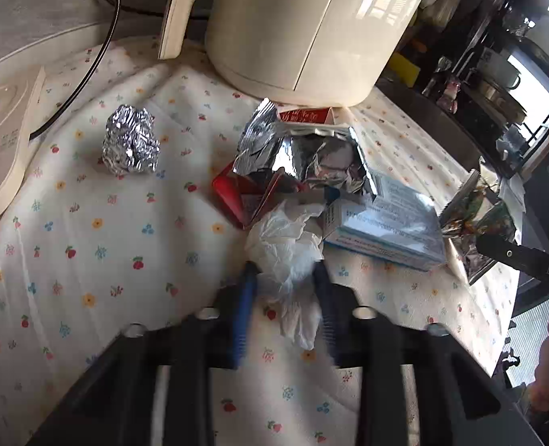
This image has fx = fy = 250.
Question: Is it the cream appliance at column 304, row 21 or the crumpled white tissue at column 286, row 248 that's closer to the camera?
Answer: The crumpled white tissue

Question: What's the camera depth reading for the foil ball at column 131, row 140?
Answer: 0.118 m

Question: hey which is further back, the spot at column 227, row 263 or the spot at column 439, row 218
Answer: The spot at column 439, row 218

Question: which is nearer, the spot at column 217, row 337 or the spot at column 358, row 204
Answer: The spot at column 217, row 337

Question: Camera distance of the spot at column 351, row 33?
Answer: 0.168 m

